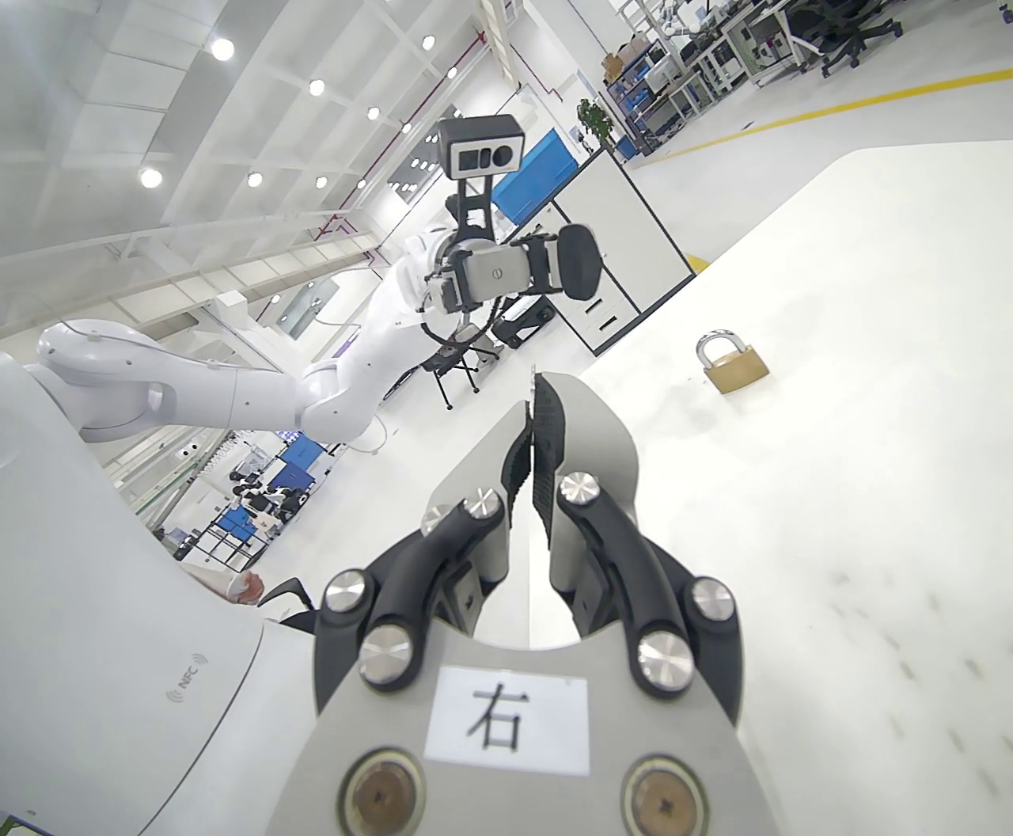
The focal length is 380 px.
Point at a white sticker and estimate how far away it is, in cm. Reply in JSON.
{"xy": [518, 721], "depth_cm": 5.0}
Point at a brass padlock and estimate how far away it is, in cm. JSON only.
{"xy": [737, 370], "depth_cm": 33.3}
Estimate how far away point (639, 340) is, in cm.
55.0
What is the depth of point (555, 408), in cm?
11.0
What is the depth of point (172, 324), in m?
4.024
